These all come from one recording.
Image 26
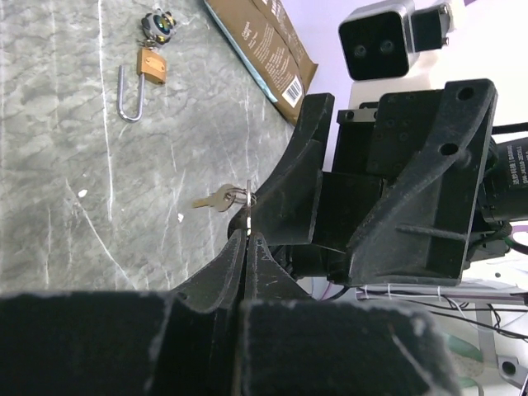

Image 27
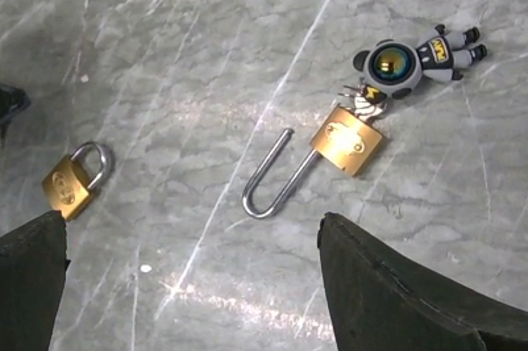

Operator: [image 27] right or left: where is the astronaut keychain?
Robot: right
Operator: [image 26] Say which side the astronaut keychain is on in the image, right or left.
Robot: left
